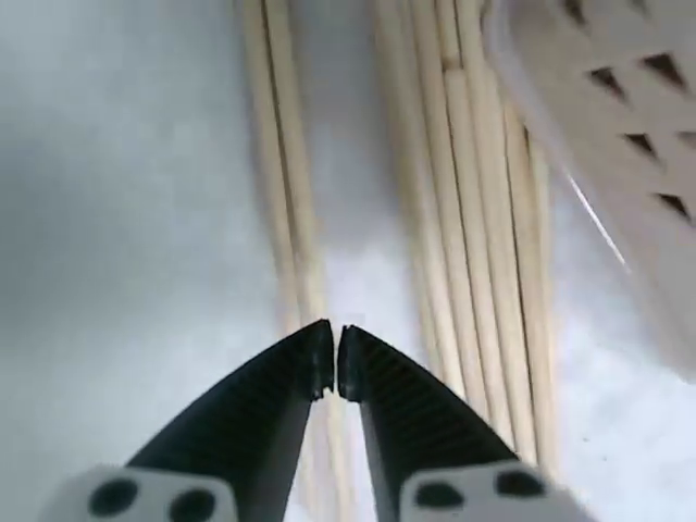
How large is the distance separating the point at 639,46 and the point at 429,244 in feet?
0.247

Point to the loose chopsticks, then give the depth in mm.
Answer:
(457, 218), 146 mm

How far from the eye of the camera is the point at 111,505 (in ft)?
0.233

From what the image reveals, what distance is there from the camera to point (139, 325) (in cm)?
15.0

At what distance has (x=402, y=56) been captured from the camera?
0.439 feet

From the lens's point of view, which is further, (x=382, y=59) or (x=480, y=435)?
(x=382, y=59)

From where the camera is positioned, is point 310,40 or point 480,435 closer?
point 480,435

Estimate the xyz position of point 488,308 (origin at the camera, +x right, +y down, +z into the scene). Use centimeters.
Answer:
(4.1, 1.5, 15.4)

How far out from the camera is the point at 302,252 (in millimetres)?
147

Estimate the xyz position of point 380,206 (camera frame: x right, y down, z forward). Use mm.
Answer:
(6, -16, 145)

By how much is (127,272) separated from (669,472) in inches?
7.71

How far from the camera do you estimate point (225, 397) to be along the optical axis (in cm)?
10.3

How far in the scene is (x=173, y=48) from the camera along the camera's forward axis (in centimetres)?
13.1

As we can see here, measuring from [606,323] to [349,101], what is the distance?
0.351ft

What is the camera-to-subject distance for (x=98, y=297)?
0.481ft

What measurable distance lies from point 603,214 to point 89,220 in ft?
0.487

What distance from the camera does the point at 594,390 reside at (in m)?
0.165
